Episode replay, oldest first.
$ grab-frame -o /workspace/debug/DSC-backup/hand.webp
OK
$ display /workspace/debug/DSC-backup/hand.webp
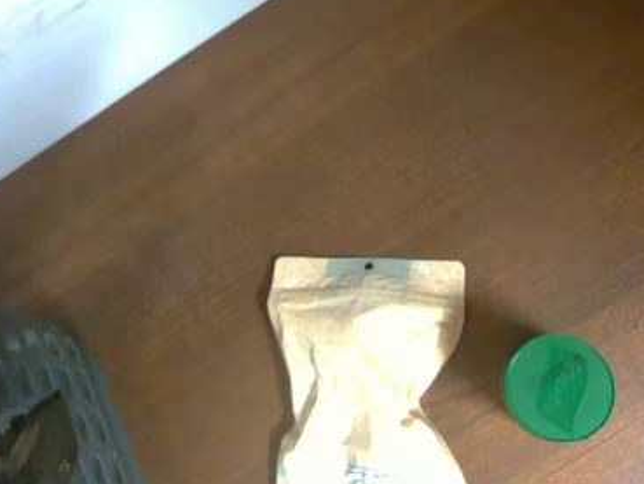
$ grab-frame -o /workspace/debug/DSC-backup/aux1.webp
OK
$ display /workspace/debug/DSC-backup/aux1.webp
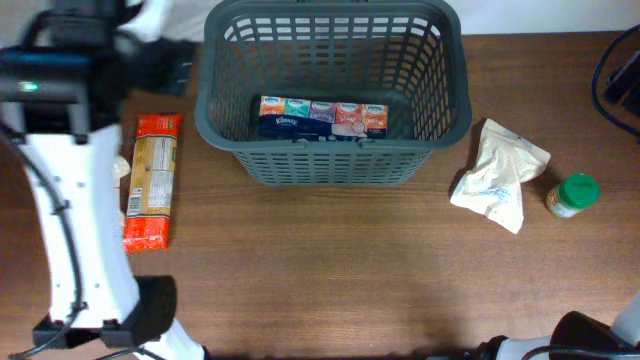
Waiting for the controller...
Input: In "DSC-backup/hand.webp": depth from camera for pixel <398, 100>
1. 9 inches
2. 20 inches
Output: 2
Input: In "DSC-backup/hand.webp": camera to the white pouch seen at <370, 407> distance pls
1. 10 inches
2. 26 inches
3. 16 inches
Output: 3
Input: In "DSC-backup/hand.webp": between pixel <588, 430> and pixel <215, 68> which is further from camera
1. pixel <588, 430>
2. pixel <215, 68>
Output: 2
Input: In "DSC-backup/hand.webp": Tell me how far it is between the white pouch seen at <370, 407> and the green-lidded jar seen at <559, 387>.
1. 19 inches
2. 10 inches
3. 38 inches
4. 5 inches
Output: 4
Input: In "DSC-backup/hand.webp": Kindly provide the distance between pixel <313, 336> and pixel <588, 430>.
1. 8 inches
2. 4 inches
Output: 1
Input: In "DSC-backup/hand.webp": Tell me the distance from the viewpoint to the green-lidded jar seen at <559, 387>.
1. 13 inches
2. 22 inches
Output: 1
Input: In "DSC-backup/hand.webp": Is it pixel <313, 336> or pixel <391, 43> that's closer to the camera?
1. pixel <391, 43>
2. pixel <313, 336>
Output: 2
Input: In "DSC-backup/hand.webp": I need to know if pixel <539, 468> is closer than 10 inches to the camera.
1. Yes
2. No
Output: 2
